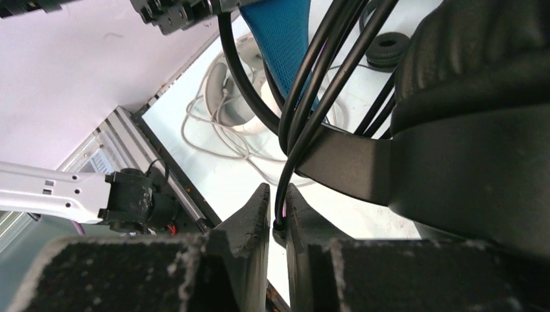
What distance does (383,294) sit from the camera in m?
0.030

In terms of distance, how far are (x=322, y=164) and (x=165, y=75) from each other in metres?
0.687

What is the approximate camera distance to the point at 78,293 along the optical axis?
0.101ft

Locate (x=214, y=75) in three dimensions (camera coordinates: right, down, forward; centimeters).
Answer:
(-11.9, -15.3, 52.9)

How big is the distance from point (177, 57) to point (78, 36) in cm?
20.6

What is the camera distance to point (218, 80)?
532 mm

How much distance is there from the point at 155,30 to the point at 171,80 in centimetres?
11.6

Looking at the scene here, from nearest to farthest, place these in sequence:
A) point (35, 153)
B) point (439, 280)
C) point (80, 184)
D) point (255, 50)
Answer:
point (439, 280) < point (80, 184) < point (255, 50) < point (35, 153)

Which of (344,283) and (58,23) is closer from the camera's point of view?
(344,283)

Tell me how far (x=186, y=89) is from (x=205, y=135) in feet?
0.435

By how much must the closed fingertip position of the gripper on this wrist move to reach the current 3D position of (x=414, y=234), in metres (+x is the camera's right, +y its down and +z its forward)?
(0.188, 0.089, 0.229)

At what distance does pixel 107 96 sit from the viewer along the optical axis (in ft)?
2.051

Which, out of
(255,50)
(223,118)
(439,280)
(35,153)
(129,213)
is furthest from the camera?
(35,153)

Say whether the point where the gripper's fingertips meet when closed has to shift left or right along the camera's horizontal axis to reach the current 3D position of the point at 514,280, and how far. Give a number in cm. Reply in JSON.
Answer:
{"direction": "right", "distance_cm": 2.8}

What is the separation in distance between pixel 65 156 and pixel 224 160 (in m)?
0.420

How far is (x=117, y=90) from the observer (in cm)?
63.3

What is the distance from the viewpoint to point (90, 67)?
0.565m

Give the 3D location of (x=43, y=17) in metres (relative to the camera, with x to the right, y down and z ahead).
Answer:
(-0.397, -0.235, 0.468)

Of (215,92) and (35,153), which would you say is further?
(35,153)

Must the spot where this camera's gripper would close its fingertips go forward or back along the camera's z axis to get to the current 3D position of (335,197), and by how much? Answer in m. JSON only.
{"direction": "forward", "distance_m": 0.278}

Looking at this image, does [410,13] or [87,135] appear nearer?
[410,13]

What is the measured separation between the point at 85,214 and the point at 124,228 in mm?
61

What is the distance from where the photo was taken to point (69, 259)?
0.033 m

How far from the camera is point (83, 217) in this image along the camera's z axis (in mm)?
351

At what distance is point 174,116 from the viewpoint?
59.1 centimetres

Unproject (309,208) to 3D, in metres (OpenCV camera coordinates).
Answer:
(0.012, 0.020, 0.105)

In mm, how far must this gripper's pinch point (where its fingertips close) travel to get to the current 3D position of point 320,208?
296
